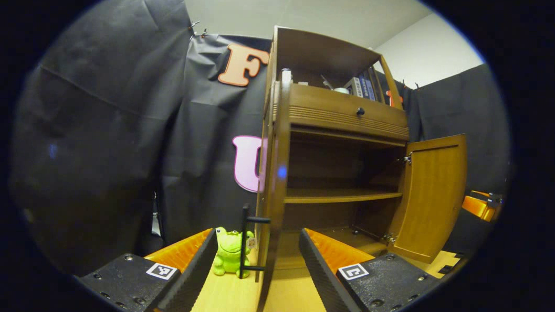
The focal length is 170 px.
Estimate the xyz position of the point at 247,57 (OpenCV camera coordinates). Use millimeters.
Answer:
(-164, -665, 830)

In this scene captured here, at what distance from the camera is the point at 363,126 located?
1.616 ft

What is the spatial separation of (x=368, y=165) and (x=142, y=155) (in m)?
0.997

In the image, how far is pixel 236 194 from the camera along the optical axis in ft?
2.620

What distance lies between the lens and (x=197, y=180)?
676 mm

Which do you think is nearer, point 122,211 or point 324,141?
point 122,211

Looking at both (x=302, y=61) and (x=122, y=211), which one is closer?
(x=122, y=211)

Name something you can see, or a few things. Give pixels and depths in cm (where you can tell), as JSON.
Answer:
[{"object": "green frog toy", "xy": [228, 252], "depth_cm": 46.6}, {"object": "wooden floor", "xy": [223, 304]}]

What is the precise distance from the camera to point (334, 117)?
0.478 metres

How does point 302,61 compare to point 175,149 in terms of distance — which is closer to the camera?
point 175,149

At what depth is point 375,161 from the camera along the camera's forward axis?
0.747 metres

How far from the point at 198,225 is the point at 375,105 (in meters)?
0.978

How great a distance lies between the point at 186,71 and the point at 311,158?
0.792 m

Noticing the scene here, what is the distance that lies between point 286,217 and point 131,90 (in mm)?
902

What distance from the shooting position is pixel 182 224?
61.2 centimetres

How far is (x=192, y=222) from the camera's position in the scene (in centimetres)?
66.9

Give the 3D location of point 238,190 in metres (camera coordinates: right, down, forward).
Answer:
(-0.194, 0.197, 0.804)

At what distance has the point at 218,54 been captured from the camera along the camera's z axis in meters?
0.755
